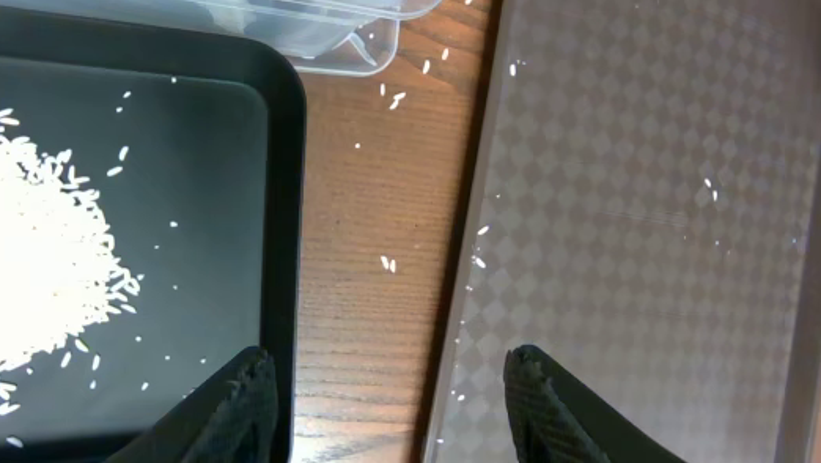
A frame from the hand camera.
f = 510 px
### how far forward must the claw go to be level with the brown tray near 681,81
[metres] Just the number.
0.248

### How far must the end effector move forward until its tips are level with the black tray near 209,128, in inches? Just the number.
5.7

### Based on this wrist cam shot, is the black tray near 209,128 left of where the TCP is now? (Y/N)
Y

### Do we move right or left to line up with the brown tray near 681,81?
right

